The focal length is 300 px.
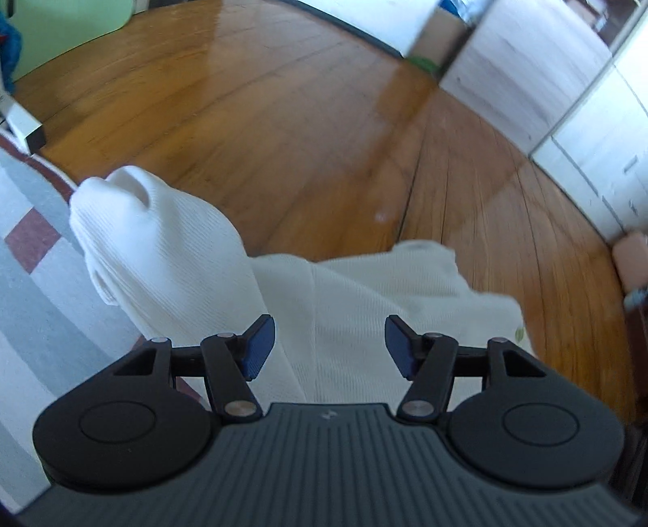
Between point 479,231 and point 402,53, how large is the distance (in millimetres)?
816

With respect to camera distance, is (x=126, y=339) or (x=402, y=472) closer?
(x=402, y=472)

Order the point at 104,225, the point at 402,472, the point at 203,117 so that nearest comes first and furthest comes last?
the point at 402,472 < the point at 104,225 < the point at 203,117

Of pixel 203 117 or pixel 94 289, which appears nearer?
pixel 94 289

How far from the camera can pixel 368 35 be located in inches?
35.25

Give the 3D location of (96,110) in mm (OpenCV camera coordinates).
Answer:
(-350, -221, 314)

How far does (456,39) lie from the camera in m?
0.803

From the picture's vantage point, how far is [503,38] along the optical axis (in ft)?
2.212

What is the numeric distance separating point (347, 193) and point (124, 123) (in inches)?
13.33

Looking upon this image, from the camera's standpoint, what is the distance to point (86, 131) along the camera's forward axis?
0.957ft

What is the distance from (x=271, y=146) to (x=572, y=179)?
1.212 m

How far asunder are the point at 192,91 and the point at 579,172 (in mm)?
1331

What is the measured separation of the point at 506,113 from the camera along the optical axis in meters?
0.865

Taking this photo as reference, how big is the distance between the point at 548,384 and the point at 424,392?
37mm

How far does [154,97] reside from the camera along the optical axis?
0.369m

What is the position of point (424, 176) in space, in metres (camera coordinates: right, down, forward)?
(0.174, -0.142, 0.504)

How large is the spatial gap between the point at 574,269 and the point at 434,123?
557mm

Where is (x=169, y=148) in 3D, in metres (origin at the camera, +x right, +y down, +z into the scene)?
(-0.203, -0.138, 0.330)

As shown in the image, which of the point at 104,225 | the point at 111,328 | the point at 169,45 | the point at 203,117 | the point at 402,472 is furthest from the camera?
the point at 169,45

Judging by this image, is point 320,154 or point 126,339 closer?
point 126,339

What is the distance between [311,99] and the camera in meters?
0.506

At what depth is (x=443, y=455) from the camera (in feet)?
0.152

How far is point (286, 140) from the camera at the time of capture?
416 millimetres
